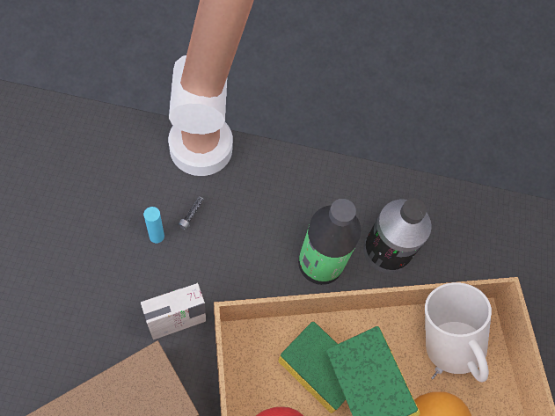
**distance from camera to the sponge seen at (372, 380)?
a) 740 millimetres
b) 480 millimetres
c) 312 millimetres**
a

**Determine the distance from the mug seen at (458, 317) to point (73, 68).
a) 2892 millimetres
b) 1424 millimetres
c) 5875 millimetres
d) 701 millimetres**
b

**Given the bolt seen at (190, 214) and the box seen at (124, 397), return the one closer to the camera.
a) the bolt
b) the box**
b

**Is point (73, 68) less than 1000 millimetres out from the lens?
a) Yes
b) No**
b

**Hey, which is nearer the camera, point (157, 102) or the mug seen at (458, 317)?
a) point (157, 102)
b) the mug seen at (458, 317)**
b

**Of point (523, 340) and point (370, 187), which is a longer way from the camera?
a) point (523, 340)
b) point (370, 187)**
b

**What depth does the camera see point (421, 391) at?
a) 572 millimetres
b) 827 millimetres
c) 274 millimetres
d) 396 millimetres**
b

